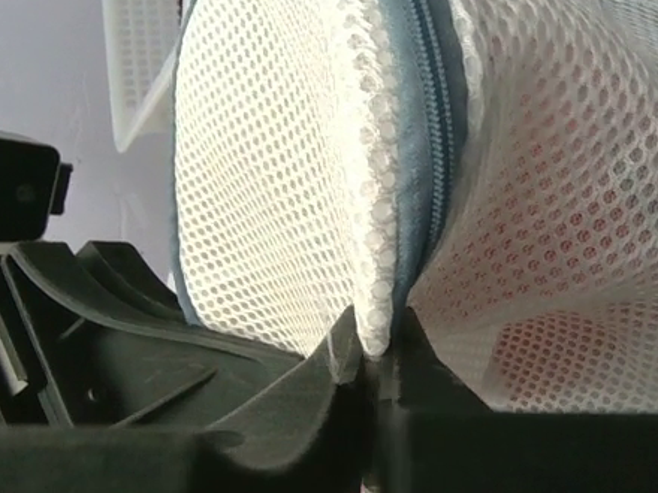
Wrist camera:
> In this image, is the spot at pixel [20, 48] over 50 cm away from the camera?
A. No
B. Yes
B
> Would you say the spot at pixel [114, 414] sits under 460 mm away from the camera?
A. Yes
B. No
A
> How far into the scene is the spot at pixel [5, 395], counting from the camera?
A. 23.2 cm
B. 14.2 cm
A
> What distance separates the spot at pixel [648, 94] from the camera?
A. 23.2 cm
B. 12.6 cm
B
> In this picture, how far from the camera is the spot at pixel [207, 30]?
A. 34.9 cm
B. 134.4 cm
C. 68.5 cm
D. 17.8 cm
D
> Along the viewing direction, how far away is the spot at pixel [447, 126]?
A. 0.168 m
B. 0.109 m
B
